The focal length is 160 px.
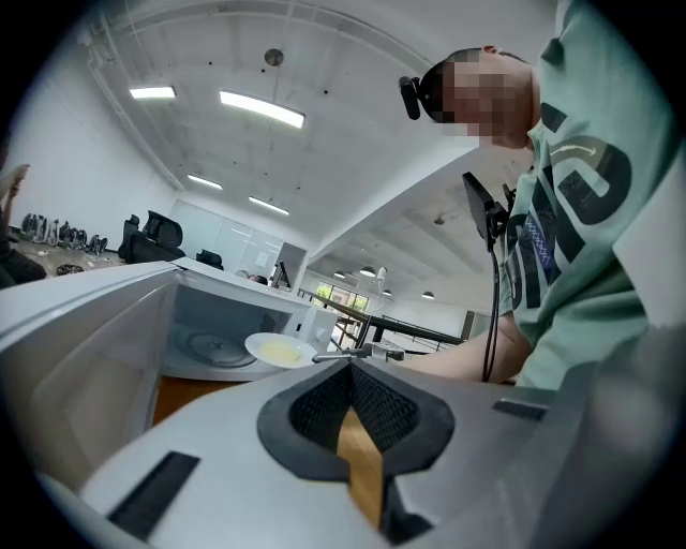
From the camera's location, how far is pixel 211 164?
3649 millimetres

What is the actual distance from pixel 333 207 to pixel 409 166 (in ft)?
11.991

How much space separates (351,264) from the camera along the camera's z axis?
7.784m

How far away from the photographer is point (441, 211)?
329.1cm

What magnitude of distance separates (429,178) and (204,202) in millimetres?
6444

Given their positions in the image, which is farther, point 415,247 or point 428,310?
point 428,310

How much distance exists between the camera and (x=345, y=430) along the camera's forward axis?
0.308 meters

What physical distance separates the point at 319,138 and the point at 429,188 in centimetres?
259.3

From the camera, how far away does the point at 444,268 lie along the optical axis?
5885 mm

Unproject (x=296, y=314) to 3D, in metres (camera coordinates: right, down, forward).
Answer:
(-0.136, 0.094, 0.422)

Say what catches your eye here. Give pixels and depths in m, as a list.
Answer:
- plate (278,349): 0.316 m

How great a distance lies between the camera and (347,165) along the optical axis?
118.19 inches

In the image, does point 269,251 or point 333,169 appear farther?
point 269,251

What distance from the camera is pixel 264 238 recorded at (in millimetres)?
5026

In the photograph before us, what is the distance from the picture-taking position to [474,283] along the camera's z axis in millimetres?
5354

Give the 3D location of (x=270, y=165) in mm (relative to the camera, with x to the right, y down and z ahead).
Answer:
(-2016, -3032, 3543)

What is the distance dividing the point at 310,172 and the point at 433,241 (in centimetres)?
395.4

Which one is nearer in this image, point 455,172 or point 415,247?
point 455,172
